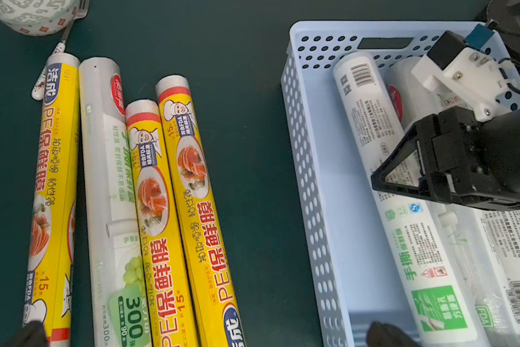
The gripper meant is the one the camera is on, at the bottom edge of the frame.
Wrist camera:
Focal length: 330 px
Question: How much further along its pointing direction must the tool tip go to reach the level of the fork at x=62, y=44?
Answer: In the gripper's forward direction, the gap from the tips to the fork at x=62, y=44 measures 15.1 in.

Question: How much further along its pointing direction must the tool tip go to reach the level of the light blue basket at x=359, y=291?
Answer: In the gripper's forward direction, the gap from the tips to the light blue basket at x=359, y=291 measures 7.1 in.

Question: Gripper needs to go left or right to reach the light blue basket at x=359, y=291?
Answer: Compared with the jaws, the light blue basket at x=359, y=291 is off to the right.

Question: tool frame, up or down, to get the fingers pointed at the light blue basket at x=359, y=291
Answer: To aim directly at the light blue basket at x=359, y=291, the end effector must shift, in its own frame, down.

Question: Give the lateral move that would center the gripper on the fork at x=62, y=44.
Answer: The left-right offset of the fork at x=62, y=44 with respect to the end effector is 7.8 in left.

